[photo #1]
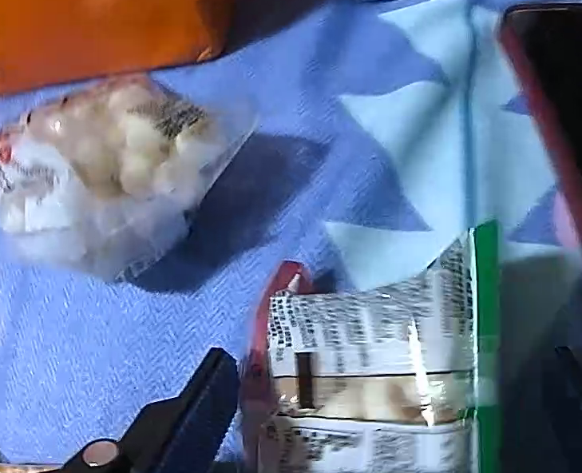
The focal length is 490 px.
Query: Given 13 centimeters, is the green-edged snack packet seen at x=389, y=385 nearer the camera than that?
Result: yep
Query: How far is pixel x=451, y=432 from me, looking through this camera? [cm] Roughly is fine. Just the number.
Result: 9
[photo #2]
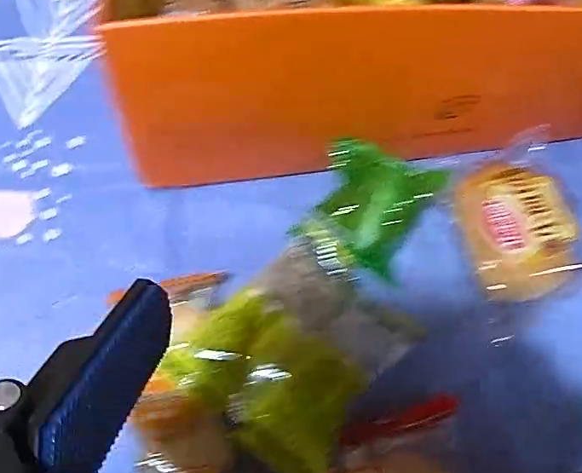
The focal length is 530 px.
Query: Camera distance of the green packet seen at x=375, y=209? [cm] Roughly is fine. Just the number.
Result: 24
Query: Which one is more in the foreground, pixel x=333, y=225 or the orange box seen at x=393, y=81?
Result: orange box seen at x=393, y=81
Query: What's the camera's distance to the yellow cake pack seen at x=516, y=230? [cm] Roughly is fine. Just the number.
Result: 24
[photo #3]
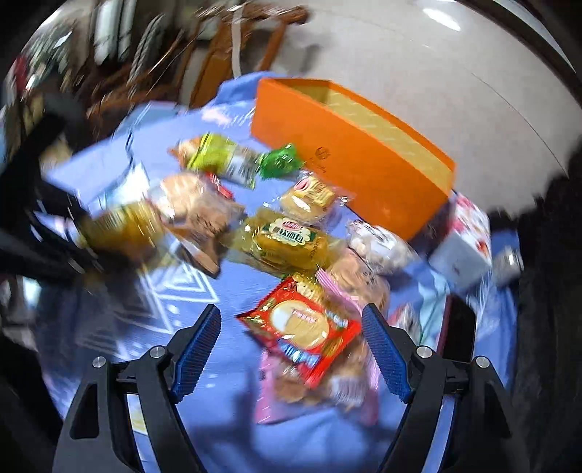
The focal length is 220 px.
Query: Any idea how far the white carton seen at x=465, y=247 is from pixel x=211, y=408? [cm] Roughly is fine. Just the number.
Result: 36
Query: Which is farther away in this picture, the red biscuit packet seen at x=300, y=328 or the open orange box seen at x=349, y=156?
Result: open orange box
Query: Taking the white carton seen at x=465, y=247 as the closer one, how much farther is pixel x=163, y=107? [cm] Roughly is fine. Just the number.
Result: 37
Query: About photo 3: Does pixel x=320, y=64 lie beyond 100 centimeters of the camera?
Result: nope
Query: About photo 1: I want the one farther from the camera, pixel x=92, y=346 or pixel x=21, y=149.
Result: pixel x=92, y=346
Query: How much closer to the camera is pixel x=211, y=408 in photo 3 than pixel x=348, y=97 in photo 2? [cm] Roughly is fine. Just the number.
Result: 8
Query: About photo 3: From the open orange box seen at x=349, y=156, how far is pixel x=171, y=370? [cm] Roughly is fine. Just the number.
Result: 30
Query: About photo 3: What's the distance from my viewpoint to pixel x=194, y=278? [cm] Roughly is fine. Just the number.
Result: 21
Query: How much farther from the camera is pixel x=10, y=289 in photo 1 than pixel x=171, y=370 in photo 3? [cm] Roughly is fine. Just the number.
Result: 10
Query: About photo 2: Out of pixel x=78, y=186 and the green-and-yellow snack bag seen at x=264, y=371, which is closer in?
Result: green-and-yellow snack bag seen at x=264, y=371
